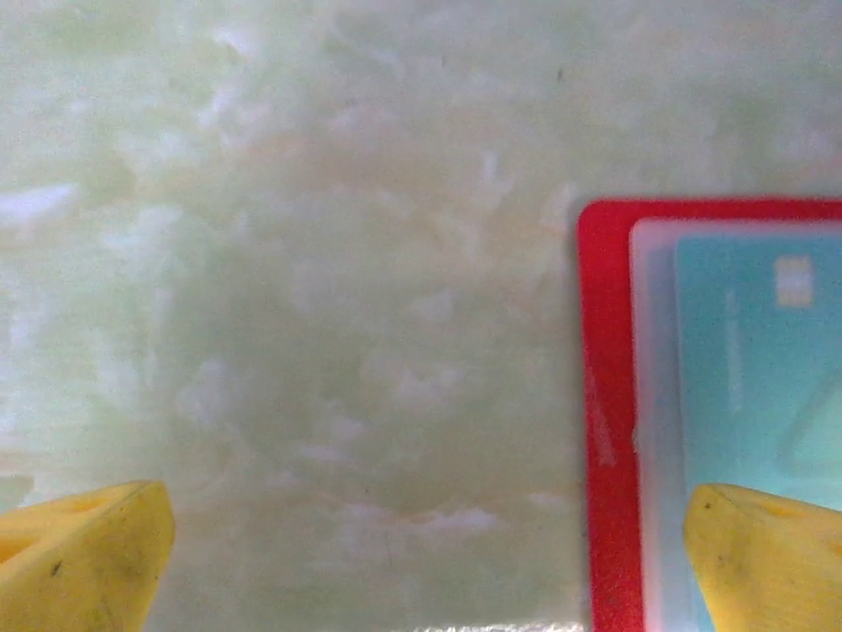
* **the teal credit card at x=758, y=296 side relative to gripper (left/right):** right
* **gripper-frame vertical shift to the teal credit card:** 2 cm up
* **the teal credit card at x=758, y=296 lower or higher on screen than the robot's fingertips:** higher
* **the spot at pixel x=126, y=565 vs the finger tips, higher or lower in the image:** lower
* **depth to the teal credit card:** 12 cm
